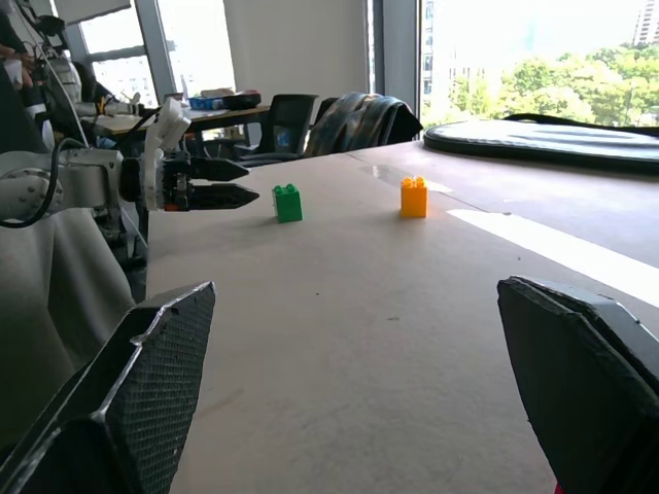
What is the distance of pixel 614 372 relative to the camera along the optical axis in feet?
0.203

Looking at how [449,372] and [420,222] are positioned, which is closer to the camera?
[449,372]

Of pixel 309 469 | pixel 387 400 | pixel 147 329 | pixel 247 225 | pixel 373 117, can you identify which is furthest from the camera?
pixel 373 117

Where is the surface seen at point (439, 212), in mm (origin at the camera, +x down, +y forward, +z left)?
(-43, 496, -141)

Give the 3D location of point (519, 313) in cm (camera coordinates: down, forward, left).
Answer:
(1.5, 9.0, -4.3)

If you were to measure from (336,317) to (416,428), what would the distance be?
4.42 inches

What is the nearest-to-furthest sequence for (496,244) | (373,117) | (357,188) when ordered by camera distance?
(496,244), (357,188), (373,117)

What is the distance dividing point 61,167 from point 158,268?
13.8 centimetres

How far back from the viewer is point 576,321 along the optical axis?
0.233 feet

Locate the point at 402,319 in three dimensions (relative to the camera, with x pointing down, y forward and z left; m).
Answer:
(0.053, 0.303, -0.058)

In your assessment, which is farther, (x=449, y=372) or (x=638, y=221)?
(x=638, y=221)

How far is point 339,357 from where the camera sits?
0.889 ft

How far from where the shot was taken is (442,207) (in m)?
0.511

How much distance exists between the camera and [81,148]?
0.445 metres

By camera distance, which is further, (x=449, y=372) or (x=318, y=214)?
(x=318, y=214)

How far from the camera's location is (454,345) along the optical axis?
0.896 feet

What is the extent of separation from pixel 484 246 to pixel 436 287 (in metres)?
0.094

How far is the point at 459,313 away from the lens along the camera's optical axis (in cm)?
30.4

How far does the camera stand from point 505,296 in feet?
0.319

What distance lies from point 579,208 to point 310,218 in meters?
0.315

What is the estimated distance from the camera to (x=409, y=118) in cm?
105.0

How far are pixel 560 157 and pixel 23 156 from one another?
71.5 cm

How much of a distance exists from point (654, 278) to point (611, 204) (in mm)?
182
